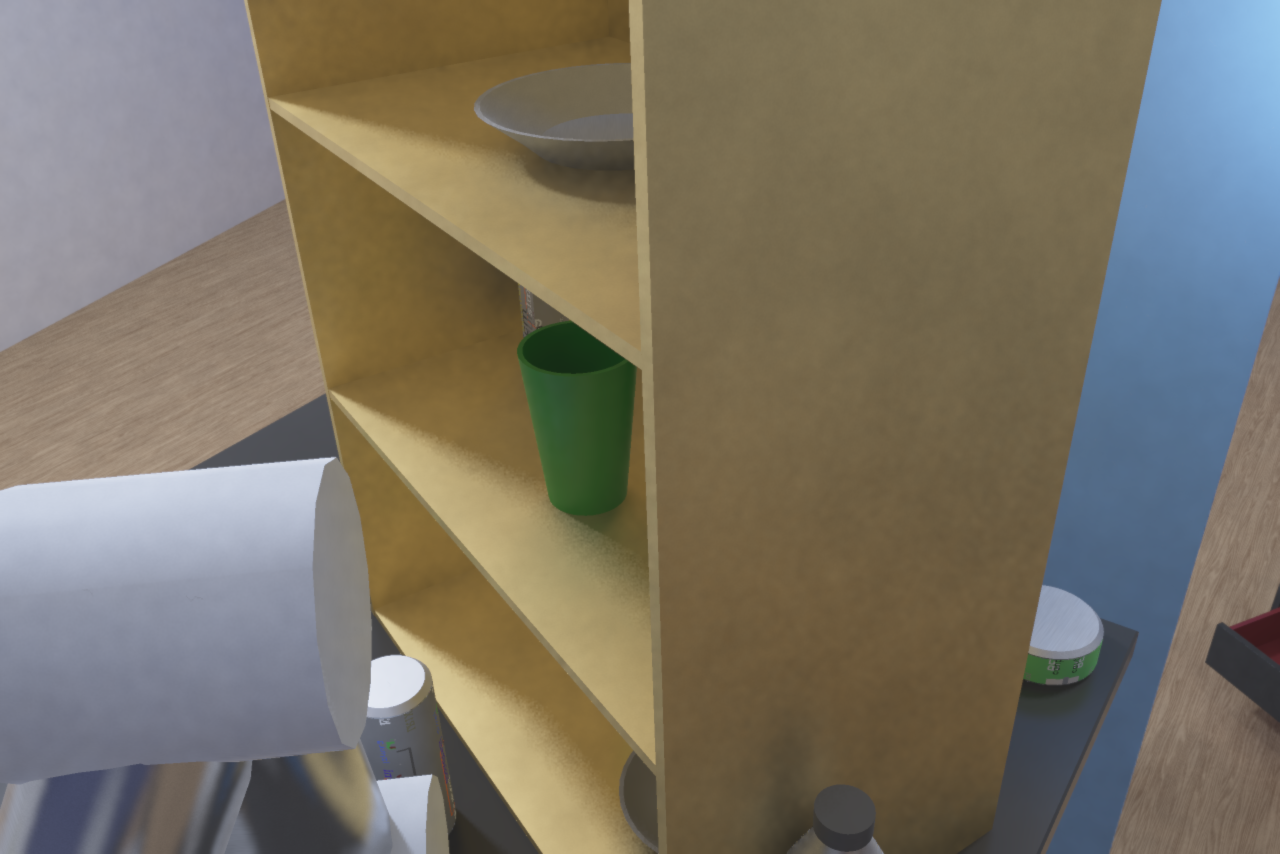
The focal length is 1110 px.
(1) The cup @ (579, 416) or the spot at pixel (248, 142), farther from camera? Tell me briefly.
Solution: The farther one is the spot at pixel (248, 142).
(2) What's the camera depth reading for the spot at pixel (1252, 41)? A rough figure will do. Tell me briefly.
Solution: Roughly 875 mm from the viewpoint.
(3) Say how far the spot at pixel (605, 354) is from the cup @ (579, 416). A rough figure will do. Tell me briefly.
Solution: It's about 61 mm.
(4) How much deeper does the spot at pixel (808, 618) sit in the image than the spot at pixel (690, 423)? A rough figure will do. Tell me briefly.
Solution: The spot at pixel (808, 618) is farther by 98 mm.
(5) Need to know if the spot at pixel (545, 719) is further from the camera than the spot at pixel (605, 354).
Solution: Yes
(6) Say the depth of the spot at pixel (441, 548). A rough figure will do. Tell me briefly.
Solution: About 944 mm.
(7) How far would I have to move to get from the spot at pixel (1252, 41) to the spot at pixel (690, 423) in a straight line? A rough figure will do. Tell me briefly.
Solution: Looks like 722 mm.
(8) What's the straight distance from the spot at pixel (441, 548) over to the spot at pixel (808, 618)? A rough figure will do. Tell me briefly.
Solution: Best guess: 499 mm.
